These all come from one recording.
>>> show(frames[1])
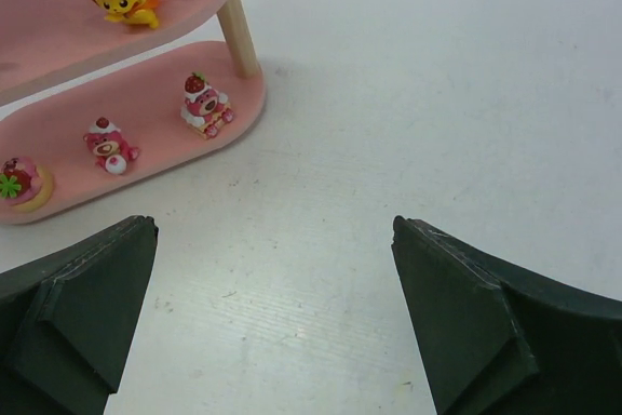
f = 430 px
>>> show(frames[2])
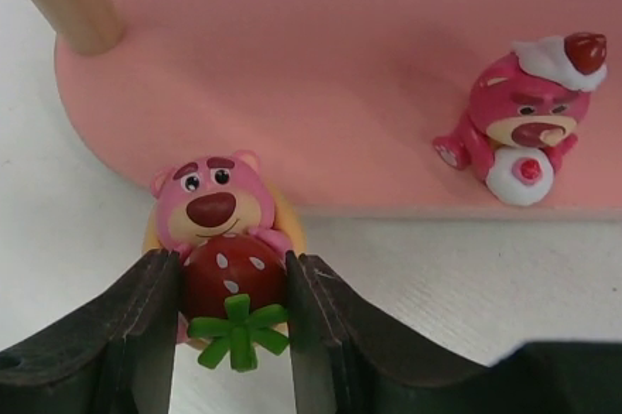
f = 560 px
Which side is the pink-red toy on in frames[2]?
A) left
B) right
B) right
